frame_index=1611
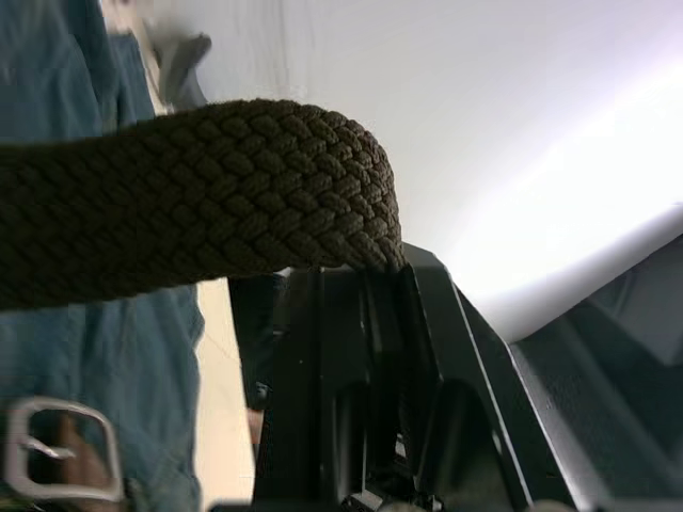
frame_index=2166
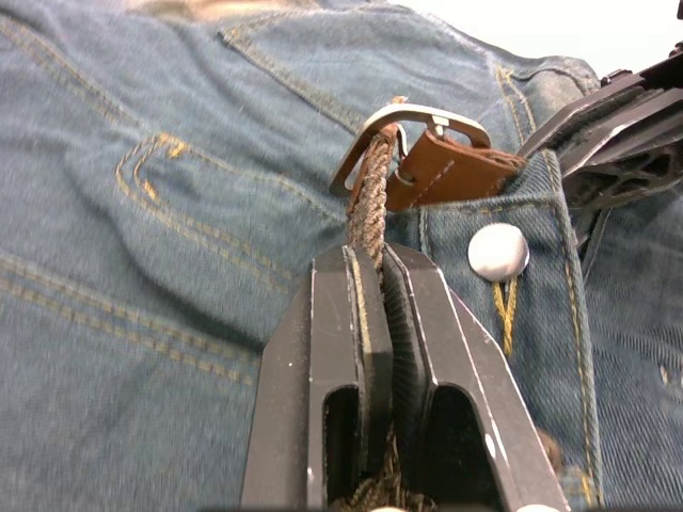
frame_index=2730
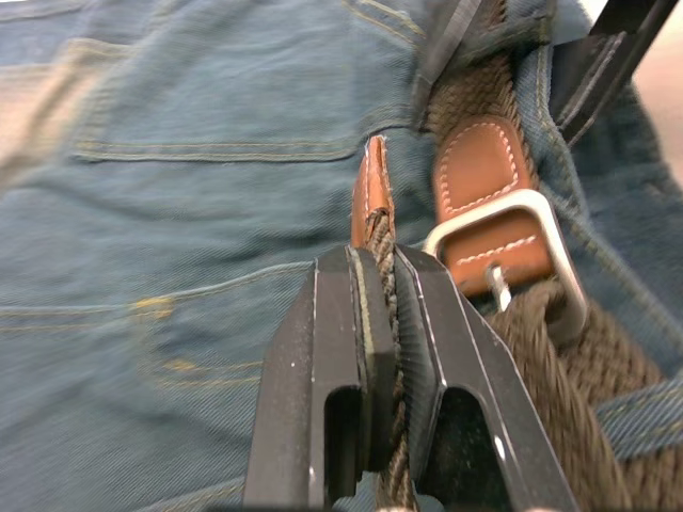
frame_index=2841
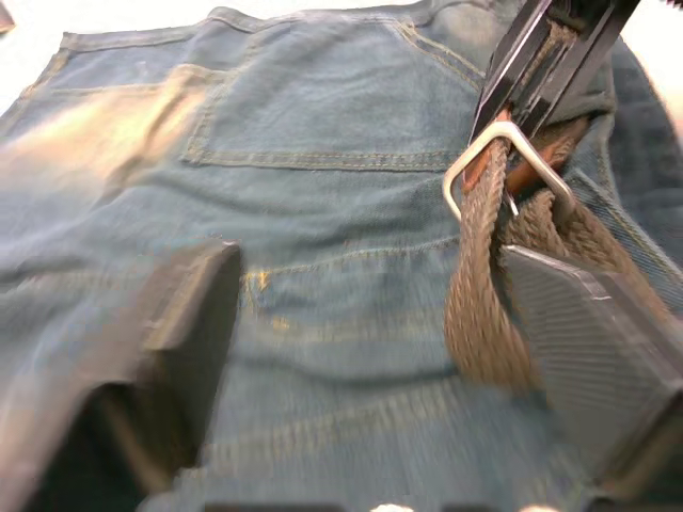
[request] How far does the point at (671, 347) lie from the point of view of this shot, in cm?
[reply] 6.2 centimeters
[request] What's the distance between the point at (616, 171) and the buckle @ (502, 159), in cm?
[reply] 6.8 centimeters
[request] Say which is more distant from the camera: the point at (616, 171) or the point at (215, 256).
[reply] the point at (616, 171)
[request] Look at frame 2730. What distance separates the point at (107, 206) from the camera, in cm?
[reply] 19.6 centimeters
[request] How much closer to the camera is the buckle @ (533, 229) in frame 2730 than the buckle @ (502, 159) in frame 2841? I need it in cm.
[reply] 4.5 centimeters
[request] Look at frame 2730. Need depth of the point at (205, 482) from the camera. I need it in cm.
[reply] 12.8 centimeters
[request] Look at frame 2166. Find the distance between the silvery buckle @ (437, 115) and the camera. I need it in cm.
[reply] 11.7 centimeters
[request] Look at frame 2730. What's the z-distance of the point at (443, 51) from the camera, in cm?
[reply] 14.0 centimeters
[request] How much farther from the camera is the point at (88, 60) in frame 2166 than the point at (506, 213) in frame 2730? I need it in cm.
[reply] 9.3 centimeters
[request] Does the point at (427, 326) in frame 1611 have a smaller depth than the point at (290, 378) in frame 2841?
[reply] yes
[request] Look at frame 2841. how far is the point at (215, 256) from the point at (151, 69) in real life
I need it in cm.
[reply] 34.6 centimeters
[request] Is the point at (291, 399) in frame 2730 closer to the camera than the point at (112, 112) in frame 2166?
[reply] yes
